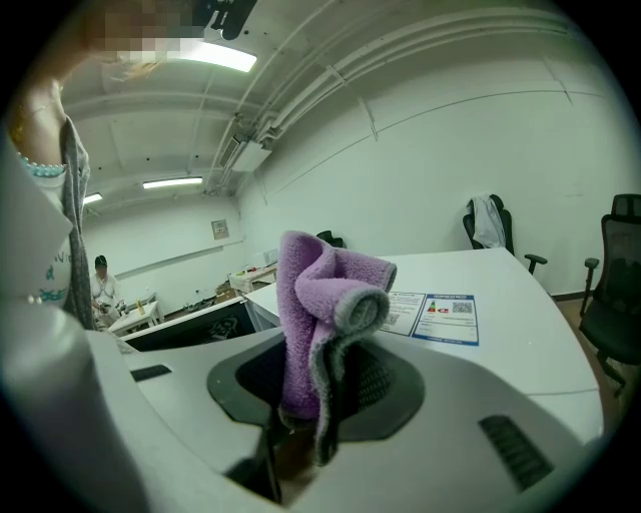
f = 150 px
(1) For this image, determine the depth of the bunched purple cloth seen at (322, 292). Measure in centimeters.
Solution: 6.8
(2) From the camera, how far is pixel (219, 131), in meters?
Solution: 1.984
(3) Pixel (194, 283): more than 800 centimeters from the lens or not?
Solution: no
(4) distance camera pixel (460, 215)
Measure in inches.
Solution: 45.7
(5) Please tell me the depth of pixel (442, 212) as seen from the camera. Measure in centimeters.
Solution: 127.4
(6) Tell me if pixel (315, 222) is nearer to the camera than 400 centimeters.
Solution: yes
